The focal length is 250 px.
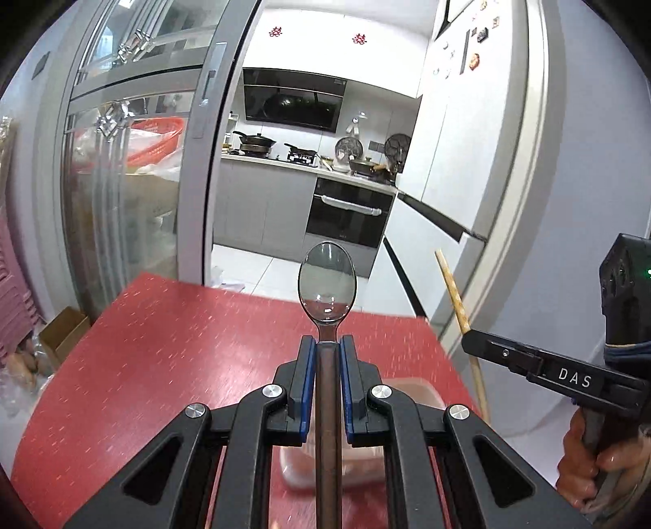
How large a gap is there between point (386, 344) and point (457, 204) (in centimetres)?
44.6

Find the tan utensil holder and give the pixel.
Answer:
[411,387]

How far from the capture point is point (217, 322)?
0.45 m

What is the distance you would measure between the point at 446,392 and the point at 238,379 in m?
0.38

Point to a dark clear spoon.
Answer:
(326, 287)

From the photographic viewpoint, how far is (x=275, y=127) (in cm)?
200.8

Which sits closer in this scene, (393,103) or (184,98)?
(184,98)

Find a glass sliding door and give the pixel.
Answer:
(134, 183)

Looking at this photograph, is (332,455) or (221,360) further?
(221,360)

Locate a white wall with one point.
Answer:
(570,204)

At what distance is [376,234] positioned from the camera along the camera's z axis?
1.94m

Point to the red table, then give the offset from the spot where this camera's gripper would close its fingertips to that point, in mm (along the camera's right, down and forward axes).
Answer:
(163, 366), offset (-261, 106, 188)

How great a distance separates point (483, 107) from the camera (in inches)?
19.26

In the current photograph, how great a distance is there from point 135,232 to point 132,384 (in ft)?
1.63

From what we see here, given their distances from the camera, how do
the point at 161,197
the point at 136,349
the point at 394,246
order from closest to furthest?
the point at 136,349 < the point at 161,197 < the point at 394,246

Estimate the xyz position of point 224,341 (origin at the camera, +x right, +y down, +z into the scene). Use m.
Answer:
(-0.185, 0.112, 0.412)

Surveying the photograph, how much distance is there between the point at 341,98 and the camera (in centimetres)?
184.1

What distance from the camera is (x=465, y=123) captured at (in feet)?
1.98

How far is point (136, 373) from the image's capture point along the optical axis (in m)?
0.28

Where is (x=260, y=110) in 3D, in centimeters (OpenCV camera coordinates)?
(-64.0, -158.3, 191.7)

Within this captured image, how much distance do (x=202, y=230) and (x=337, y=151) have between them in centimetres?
194.6

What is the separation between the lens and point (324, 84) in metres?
1.58
